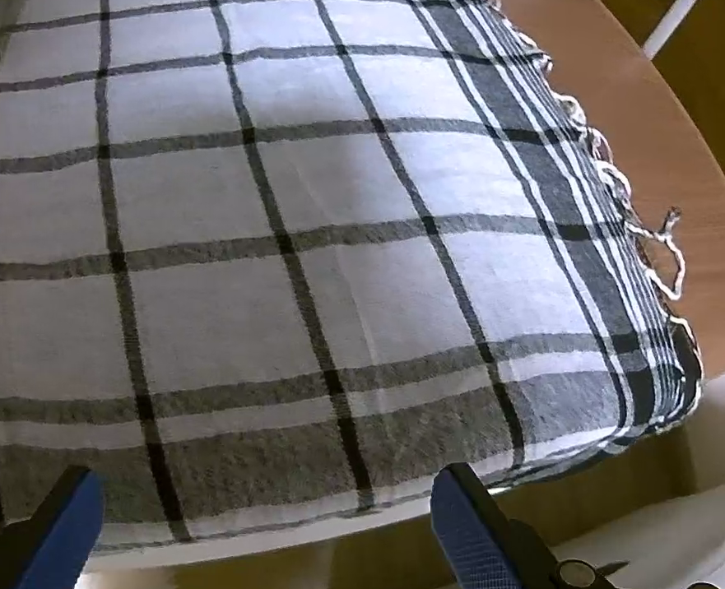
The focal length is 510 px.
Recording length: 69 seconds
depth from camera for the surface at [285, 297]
About 6.8 in.
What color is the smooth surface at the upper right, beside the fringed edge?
Brown
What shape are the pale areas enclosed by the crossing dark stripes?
Roughly rectangular
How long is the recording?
69 seconds
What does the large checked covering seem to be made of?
It seems to be made of woven fabric.
